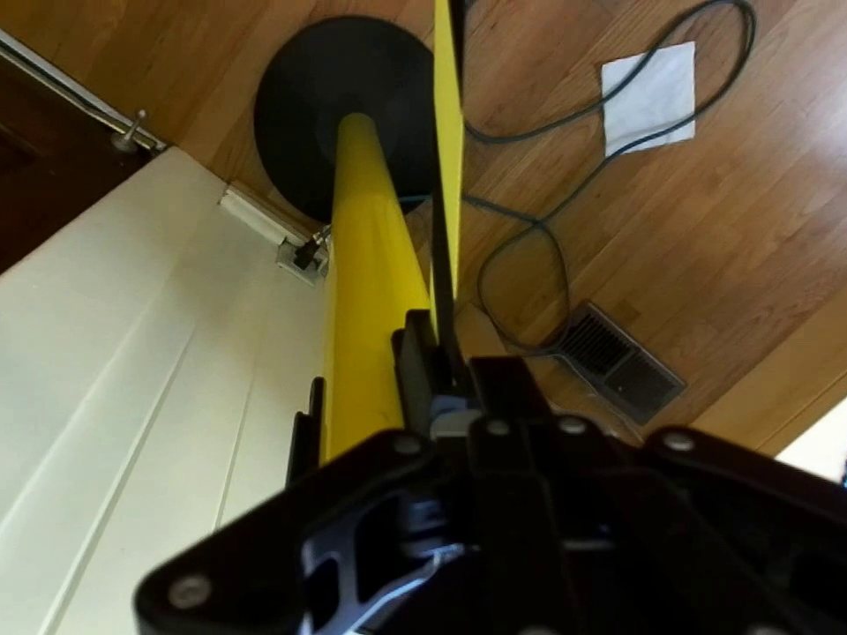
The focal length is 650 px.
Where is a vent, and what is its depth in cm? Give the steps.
Location: (617, 367)
Endpoints: (595, 389), (636, 341)
Apparent size = √((636 - 595)² + (389 - 341)²) = 63 px
Actual size ≈ 13.2 cm
Distance = focal length × actual size / apparent size = 650 × 13.2 / 63 = 136.2 cm
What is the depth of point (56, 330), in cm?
57.0
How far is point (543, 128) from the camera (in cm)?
118.1
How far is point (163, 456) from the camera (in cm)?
54.8
